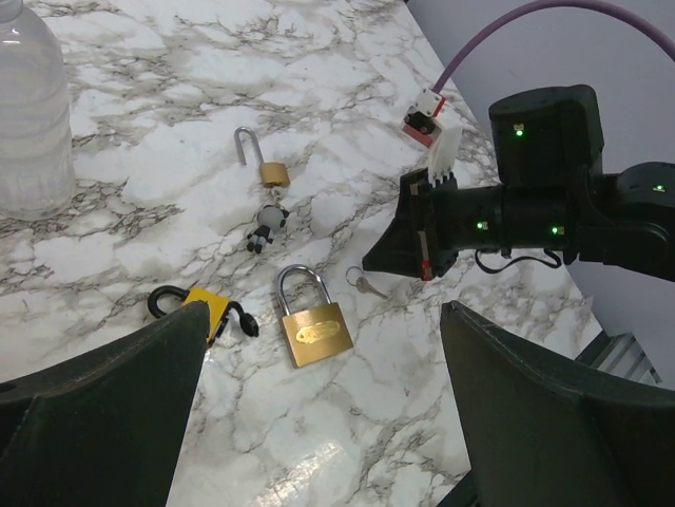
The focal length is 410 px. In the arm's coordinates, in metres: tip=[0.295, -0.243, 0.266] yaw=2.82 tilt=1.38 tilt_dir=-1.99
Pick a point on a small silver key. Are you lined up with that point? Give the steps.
Small silver key: pixel (369, 286)
Going straight down, the gripper lands at: (189, 402)
Offset right in the picture ~ 0.179 m
Offset up in the picture ~ 0.141 m
Picture right, in the arm's axes = (cos(yaw), sin(yaw)) = (cos(2.82), sin(2.82)) = (-0.949, 0.316)
Picture up, in the arm's axes = (-sin(yaw), cos(yaw)) = (-0.316, -0.949)
Move = offset right * picture right + offset up * picture up = 0.179 * (-0.949, 0.316) + 0.141 * (-0.316, -0.949) = (-0.214, -0.077) m
New position = tip + move = (0.295, -0.243) + (-0.214, -0.077) = (0.081, -0.320) m
Length of the move = sqrt((-0.214)**2 + (-0.077)**2) = 0.227 m
Lined up (within 0.02 m)? 0.227 >= 0.02, so no
